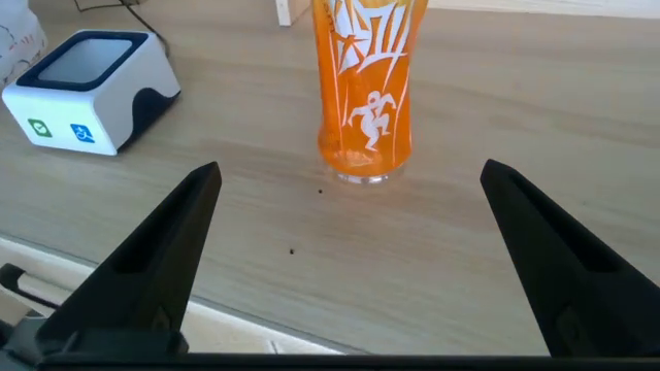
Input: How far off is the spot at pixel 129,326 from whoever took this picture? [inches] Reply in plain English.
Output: Measured from the camera, the spot at pixel 129,326 is 2.5 in away.
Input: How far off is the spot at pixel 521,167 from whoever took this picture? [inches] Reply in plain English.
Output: Measured from the camera, the spot at pixel 521,167 is 9.9 in away.
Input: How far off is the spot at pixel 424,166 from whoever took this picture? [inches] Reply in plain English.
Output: Measured from the camera, the spot at pixel 424,166 is 10.2 in away.
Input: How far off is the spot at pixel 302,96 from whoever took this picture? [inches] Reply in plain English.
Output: Measured from the camera, the spot at pixel 302,96 is 13.2 in away.
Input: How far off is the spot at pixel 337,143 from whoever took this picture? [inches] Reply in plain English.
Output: Measured from the camera, the spot at pixel 337,143 is 8.9 in away.
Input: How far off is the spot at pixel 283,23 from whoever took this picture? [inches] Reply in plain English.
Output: Measured from the camera, the spot at pixel 283,23 is 18.1 in away.
